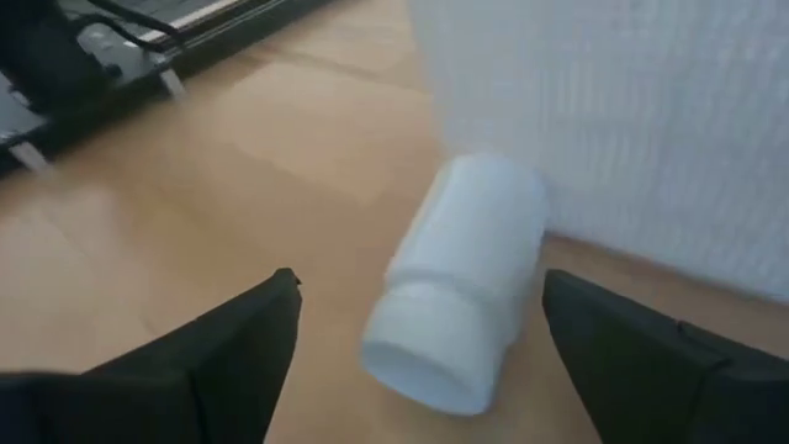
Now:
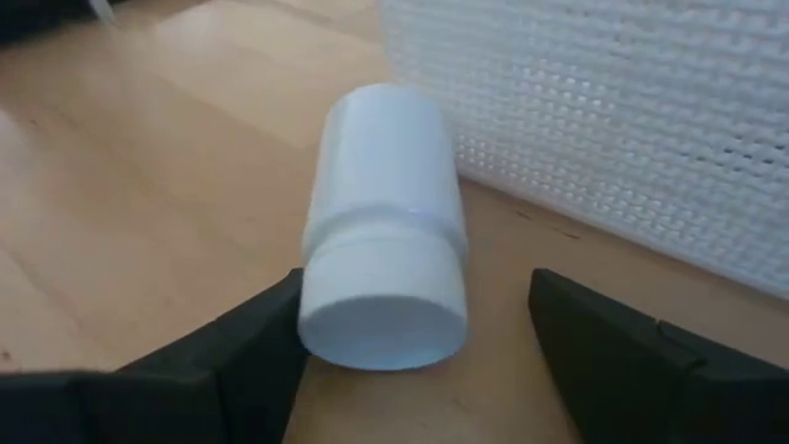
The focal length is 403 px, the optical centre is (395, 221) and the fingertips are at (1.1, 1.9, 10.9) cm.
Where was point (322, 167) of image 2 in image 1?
[416, 224]
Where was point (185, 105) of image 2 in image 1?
[259, 171]
